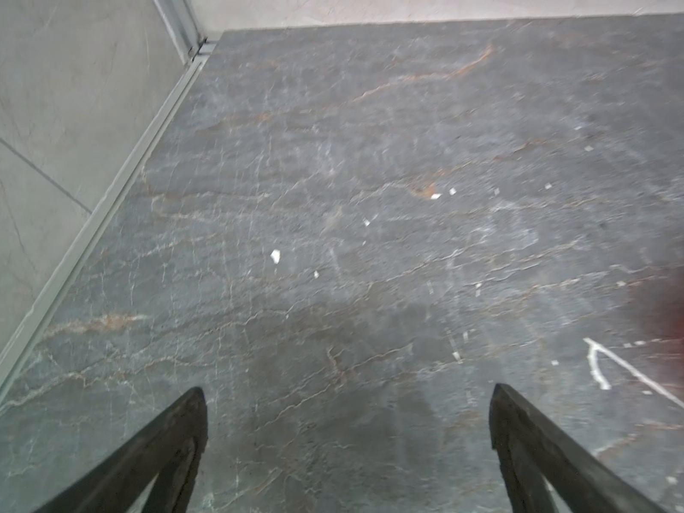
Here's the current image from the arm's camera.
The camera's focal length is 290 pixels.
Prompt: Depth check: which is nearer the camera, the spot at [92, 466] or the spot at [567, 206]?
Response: The spot at [92, 466]

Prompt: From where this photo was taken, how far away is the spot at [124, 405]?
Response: 7 inches

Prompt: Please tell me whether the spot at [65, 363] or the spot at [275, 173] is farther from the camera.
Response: The spot at [275, 173]

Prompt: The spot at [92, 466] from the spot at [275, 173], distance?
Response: 8 inches

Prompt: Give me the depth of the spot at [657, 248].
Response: 7 inches

